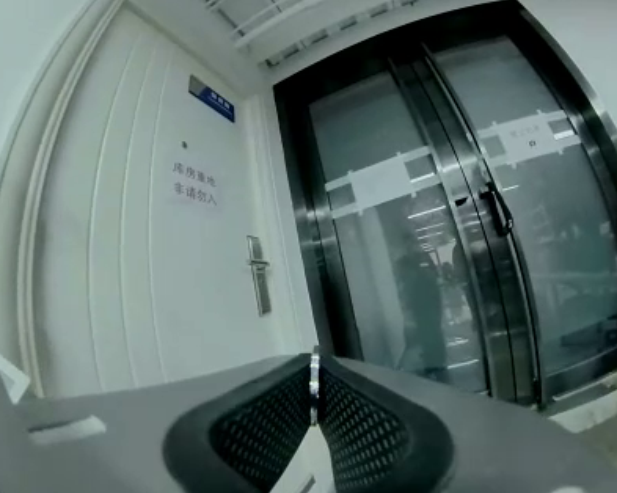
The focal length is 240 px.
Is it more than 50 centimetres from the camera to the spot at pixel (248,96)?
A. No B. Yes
B
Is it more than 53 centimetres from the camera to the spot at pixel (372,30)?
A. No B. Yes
B
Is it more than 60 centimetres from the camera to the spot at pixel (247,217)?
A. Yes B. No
A
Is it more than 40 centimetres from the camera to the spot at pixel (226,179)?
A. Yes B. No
A
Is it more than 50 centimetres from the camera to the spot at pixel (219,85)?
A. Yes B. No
A
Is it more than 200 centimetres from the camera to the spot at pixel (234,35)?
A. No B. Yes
A
